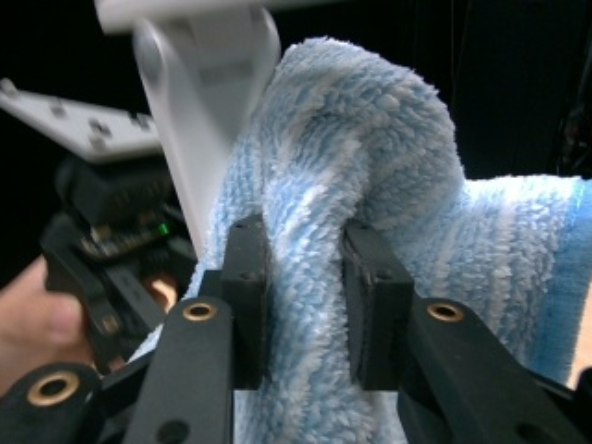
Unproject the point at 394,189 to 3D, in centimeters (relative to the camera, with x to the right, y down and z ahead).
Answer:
(2.7, -0.9, 11.2)

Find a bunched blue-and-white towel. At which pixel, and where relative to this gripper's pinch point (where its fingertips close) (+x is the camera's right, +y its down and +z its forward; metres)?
(352,119), offset (0.014, -0.031, -0.015)

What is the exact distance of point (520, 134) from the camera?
5.065 feet

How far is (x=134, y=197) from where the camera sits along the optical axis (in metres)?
0.195

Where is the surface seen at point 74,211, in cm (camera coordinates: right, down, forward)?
(-10.7, -0.5, 18.5)

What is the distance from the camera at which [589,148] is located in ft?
6.203

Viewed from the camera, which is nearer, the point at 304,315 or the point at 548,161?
the point at 304,315

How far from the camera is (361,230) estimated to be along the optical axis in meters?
0.096

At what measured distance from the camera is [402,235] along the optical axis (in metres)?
0.120

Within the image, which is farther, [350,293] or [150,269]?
[150,269]

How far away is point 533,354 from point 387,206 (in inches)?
1.96

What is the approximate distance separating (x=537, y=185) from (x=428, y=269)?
35 millimetres

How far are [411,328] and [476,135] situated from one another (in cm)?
169.8

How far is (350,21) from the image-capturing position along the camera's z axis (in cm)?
141.1

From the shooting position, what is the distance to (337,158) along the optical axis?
3.78 inches

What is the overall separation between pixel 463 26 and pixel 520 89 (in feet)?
0.984

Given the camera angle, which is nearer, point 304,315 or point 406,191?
point 304,315

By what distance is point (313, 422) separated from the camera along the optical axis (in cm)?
8.2
